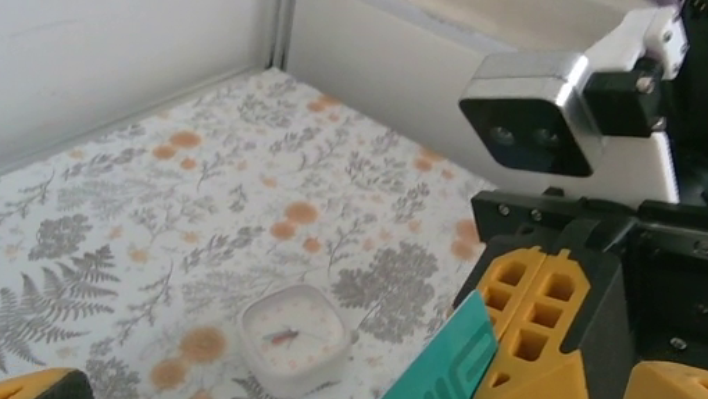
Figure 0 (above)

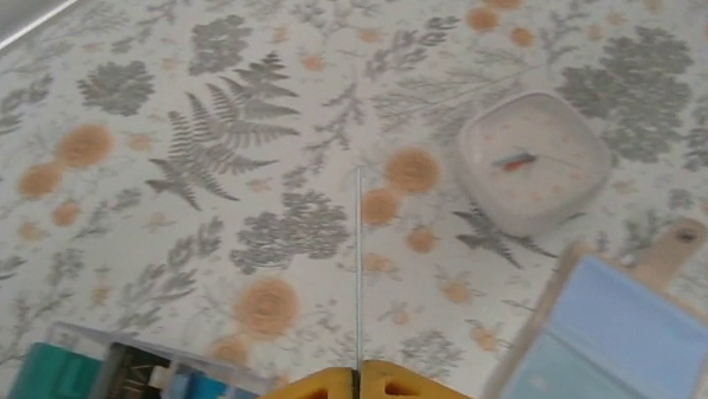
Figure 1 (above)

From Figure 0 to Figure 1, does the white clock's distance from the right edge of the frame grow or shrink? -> shrink
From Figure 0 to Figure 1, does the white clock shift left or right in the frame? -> right
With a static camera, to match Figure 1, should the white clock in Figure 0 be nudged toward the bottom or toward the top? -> toward the top
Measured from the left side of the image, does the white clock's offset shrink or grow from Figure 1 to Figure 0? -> shrink
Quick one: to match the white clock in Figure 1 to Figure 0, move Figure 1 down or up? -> down
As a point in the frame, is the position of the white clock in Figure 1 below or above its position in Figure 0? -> above
